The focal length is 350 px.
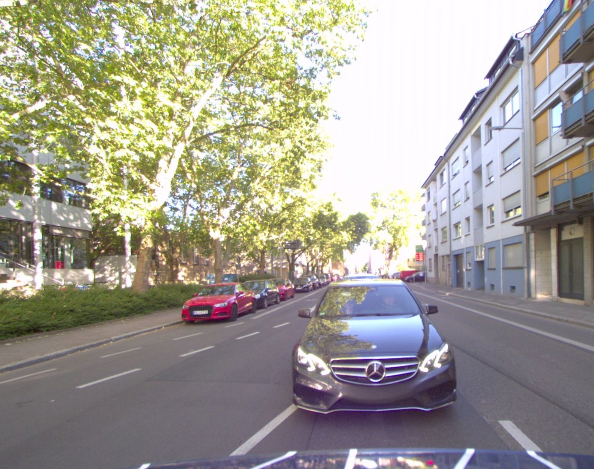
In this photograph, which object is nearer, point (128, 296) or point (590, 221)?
point (590, 221)

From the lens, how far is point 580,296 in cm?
1180

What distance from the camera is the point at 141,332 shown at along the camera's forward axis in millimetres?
11652

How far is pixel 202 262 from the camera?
5620 cm

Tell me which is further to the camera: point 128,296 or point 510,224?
point 510,224

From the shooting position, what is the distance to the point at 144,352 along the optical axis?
28.7 feet

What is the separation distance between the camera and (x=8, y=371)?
24.6 ft

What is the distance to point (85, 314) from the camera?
12.3 m

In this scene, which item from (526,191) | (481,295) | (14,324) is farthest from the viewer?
(481,295)

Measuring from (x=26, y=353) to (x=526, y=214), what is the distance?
1928 cm

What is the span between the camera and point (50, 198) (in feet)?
93.3

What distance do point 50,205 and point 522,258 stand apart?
31.1 m

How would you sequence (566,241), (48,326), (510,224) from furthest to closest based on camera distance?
(510,224) > (566,241) > (48,326)

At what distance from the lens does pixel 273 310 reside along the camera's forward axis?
1726 cm

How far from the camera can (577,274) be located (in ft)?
39.6

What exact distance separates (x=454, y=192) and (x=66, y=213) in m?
31.0

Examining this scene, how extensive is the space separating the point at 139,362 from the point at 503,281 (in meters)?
19.2

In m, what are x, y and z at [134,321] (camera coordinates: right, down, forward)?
(-6.00, 3.41, 14.15)

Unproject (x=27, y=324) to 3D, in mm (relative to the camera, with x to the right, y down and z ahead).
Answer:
(-6948, 2472, 10257)

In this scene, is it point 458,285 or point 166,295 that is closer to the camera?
point 166,295

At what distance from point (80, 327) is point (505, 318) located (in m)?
14.1

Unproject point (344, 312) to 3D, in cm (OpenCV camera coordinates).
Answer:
(82, 128, 549)

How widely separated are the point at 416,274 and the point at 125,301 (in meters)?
44.7
